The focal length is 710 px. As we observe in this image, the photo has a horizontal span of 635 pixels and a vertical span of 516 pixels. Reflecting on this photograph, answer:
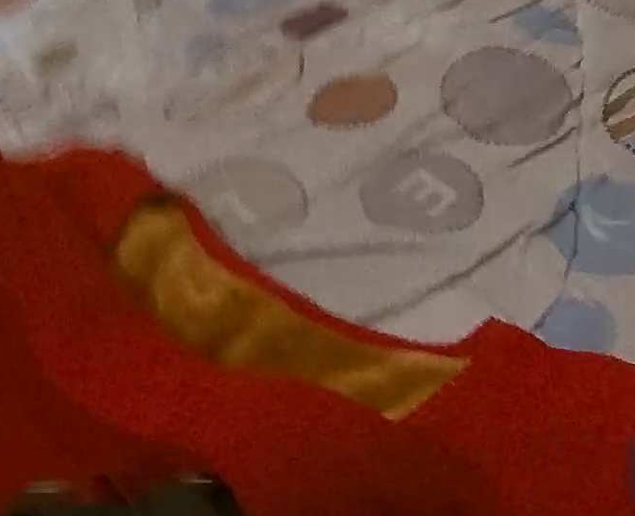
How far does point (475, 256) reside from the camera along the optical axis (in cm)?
29.6

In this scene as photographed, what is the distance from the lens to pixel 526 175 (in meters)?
0.325

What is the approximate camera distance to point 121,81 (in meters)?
0.433

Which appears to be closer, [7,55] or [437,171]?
[437,171]

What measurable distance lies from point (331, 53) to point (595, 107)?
0.151 m

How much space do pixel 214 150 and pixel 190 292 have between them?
120 millimetres

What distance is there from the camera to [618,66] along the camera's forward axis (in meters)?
0.366

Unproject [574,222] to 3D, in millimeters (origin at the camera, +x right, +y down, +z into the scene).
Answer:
(113, -16, 304)

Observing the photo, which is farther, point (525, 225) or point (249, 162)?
point (249, 162)

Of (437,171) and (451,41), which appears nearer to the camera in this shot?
(437,171)

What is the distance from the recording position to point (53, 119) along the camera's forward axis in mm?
411

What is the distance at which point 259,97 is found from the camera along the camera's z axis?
385 mm

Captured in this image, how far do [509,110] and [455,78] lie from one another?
3.6 cm

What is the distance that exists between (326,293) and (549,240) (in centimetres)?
9.9

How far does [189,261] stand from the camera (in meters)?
0.269

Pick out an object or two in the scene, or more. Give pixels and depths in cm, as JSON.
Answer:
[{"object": "bedspread", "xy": [569, 73], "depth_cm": 36.6}]

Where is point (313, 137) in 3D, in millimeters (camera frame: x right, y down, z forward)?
(-3, -59, 354)

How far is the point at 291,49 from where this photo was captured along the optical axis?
416 mm
